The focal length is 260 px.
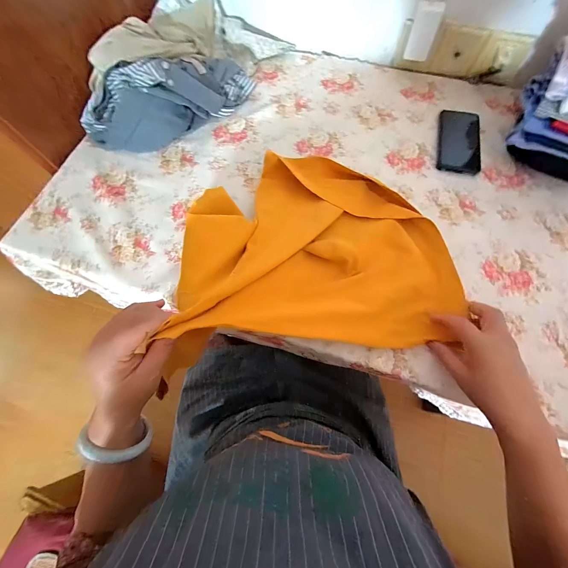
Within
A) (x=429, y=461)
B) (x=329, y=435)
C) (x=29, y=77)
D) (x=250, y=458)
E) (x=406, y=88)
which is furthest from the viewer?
(x=429, y=461)

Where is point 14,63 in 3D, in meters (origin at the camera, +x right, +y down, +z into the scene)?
(-0.474, -0.387, 0.448)

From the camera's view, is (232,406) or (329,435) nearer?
(329,435)

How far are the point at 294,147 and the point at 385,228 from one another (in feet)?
0.85

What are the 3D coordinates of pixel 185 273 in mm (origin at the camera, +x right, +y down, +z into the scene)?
(-137, -14, 352)

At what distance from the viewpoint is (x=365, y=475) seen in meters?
0.26

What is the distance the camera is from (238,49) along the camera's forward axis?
62.1 cm

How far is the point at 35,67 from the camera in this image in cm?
47.5

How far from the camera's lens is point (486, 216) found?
453 millimetres

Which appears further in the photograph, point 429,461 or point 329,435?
point 429,461

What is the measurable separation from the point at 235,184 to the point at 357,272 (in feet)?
0.94

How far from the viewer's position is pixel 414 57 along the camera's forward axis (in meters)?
0.55

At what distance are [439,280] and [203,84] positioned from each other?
0.57 metres

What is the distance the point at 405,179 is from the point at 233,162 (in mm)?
336

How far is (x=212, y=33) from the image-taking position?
0.61m

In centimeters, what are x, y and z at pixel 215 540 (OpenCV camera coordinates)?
(-5.3, 19.9, 19.7)

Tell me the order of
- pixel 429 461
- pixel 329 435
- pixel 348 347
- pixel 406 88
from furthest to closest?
pixel 429 461, pixel 406 88, pixel 348 347, pixel 329 435

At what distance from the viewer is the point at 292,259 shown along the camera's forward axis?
0.40 metres

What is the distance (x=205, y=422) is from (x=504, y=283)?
1.925 ft

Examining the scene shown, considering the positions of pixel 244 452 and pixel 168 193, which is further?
pixel 168 193

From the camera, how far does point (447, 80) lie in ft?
1.96

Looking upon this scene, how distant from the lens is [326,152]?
51.7cm

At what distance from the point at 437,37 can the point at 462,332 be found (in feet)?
2.08
